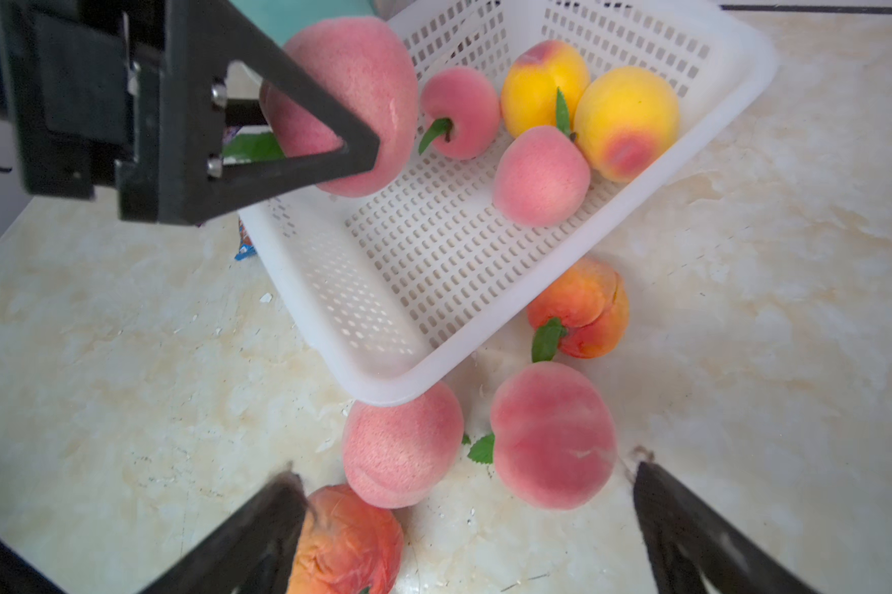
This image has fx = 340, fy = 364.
To help a person at the camera spot the round pink peach near (552,421), should I tell them it's right or left of the orange peach near (352,539)?
Answer:
Right.
Looking through the camera, which side of the orange peach near (352,539) does the round pink peach near (552,421) not sit on, left or right?
Answer:
Left.
A horizontal line sweeps up the photo from the bottom edge. Which of the orange peach near (352,539) or the round pink peach near (552,421) does it touch first?
Answer:
The orange peach.
